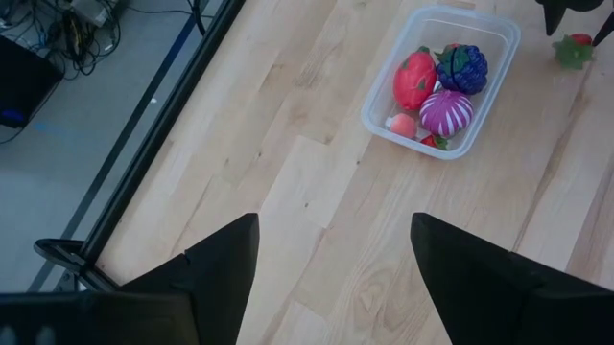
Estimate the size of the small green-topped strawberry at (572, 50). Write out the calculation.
Physical span ≈ 3.6 cm
Edges: (572, 34), (572, 68)
Span in the image = 68 − 34 = 34 px
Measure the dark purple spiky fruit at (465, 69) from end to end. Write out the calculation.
Physical span ≈ 5.2 cm
Edges: (436, 69), (487, 69)
Span in the image = 487 − 436 = 51 px
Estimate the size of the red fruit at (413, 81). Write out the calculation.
Physical span ≈ 6.0 cm
Edges: (397, 102), (432, 59)
Span in the image = √((432 − 397)² + (102 − 59)²) = 55 px
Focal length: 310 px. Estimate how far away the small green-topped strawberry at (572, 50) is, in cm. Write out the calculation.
Depth = focal length × physical span / span in the image = 310 × 3.6 / 34 = 32.8 cm
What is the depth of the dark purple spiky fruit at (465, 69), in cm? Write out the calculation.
Depth = focal length × physical span / span in the image = 310 × 5.2 / 51 = 31.6 cm
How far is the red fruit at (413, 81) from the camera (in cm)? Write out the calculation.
Depth = focal length × physical span / span in the image = 310 × 6.0 / 55 = 33.8 cm
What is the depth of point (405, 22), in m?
0.421
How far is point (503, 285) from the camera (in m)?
0.063
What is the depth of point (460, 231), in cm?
8.8
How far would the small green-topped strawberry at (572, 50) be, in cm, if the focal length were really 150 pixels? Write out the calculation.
Depth = focal length × physical span / span in the image = 150 × 3.6 / 34 = 15.9 cm
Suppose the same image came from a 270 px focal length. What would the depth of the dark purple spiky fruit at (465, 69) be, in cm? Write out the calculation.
Depth = focal length × physical span / span in the image = 270 × 5.2 / 51 = 27.5 cm
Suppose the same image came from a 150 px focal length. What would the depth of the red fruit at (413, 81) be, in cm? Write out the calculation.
Depth = focal length × physical span / span in the image = 150 × 6.0 / 55 = 16.4 cm
